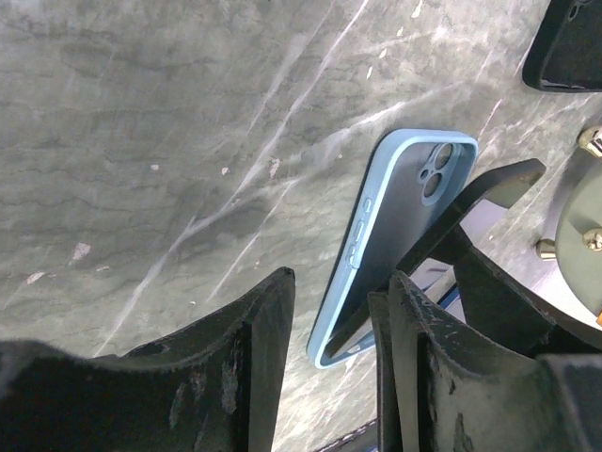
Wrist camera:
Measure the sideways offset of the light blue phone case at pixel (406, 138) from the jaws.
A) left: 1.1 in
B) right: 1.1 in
B)
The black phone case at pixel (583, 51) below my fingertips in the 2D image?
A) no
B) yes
A)
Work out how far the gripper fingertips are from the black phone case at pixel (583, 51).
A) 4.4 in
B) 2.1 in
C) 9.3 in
C)
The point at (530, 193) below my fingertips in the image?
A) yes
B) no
B)
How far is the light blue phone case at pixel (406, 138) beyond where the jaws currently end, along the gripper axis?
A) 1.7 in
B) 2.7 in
B)
